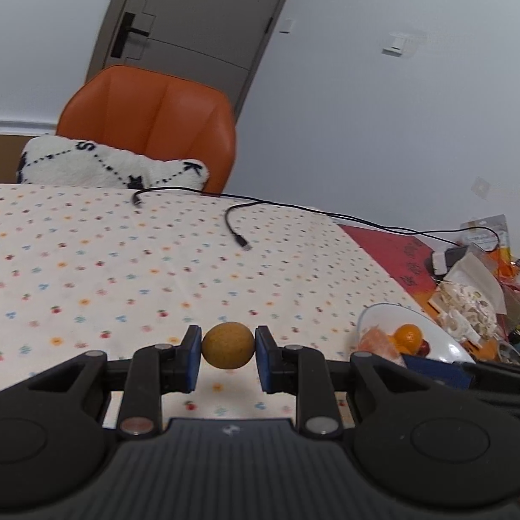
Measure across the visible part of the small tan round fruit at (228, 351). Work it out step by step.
Real span ≈ 2.3 cm
Edge pixels: (228, 322), (228, 369)
Apparent span = 369 − 322 = 47 px
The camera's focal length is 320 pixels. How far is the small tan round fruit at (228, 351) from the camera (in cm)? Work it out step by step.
Depth = focal length × real span / apparent span = 320 × 2.3 / 47 = 15.7 cm
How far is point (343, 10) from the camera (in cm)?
103.3
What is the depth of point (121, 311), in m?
0.241
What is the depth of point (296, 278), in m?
0.377
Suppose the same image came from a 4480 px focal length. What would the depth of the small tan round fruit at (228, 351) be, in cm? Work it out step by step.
Depth = focal length × real span / apparent span = 4480 × 2.3 / 47 = 219.2 cm
